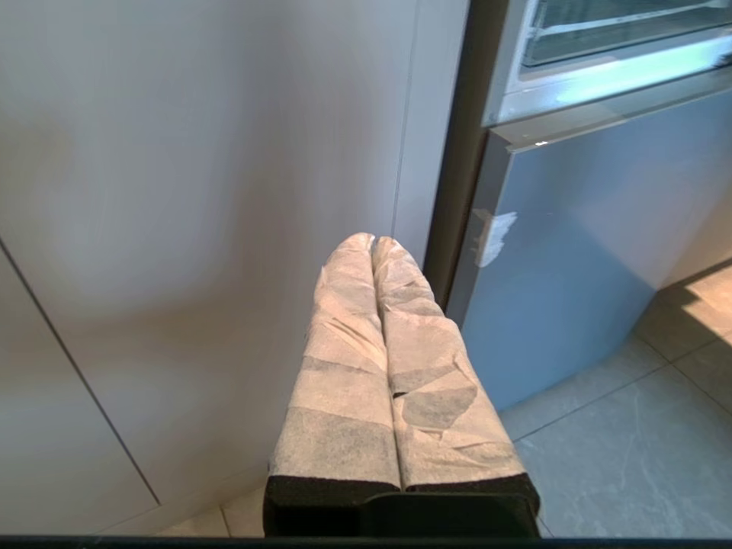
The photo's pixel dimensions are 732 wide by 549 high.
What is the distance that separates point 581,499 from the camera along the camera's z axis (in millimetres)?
1130

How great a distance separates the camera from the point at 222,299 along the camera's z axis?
25.21 inches

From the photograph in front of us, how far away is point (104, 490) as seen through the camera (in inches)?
30.64

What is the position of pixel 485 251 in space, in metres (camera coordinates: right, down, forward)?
(0.168, -0.033, 0.730)

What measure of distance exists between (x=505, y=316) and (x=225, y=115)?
23.89 inches

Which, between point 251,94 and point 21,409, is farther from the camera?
point 21,409

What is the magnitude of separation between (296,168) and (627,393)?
1.165 metres

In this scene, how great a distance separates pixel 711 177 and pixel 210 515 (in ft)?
3.875

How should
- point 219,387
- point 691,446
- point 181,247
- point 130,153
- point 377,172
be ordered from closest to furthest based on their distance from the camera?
point 130,153, point 181,247, point 377,172, point 219,387, point 691,446

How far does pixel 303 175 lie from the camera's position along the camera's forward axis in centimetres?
58.3

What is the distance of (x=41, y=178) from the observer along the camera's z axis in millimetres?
428

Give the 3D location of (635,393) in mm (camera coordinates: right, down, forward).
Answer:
(697, 309, 1346)

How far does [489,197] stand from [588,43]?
0.864 ft

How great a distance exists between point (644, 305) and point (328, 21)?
108.2 centimetres

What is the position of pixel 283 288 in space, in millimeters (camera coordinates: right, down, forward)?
(-117, 20, 690)

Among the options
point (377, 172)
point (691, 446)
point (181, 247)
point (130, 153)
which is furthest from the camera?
point (691, 446)

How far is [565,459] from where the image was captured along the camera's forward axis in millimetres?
1195

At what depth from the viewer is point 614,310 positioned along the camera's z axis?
1164 mm

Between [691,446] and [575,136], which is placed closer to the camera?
[575,136]

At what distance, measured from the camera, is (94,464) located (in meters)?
0.722

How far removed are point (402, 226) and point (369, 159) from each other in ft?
0.475

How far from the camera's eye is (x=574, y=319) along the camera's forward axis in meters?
1.074

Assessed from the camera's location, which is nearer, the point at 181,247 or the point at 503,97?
the point at 181,247
